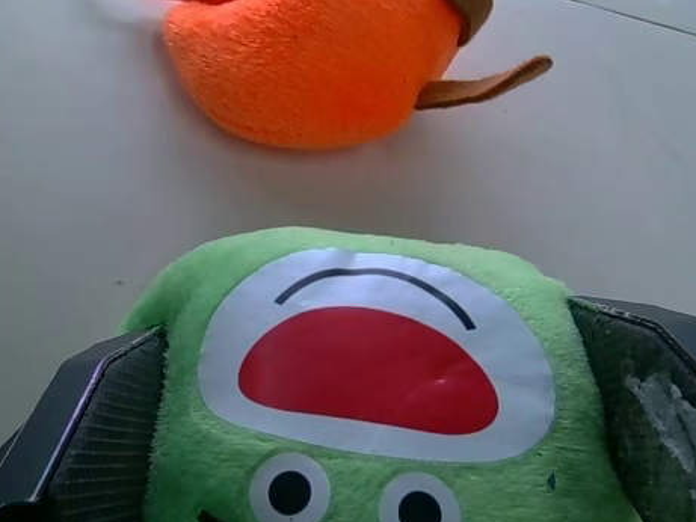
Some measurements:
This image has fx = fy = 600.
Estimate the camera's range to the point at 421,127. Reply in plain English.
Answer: The point at 421,127 sits about 18 cm away.
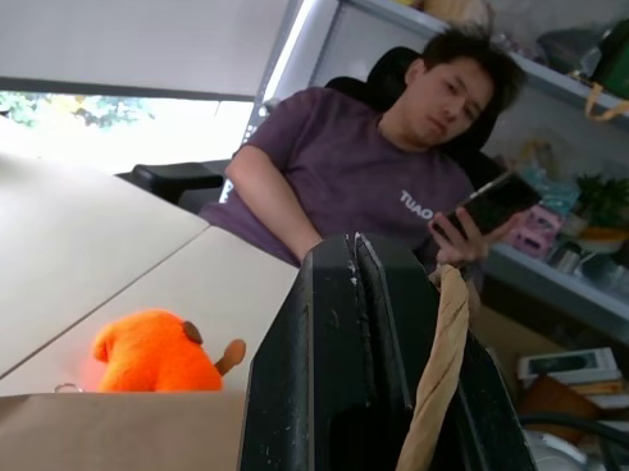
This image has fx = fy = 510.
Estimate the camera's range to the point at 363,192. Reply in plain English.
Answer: The point at 363,192 sits about 102 cm away.
